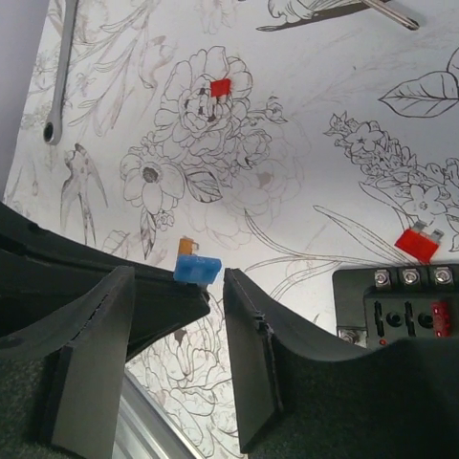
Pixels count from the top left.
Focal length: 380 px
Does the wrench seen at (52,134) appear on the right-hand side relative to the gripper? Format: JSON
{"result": false}
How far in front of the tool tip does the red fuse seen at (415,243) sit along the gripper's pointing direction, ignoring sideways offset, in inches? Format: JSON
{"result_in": 1.9}
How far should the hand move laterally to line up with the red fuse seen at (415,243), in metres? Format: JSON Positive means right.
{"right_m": 0.137}
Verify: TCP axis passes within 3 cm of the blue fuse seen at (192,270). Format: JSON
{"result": true}
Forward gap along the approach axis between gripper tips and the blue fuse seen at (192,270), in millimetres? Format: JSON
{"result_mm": 10}
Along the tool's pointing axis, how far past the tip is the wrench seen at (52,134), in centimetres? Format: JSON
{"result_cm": 33.8}
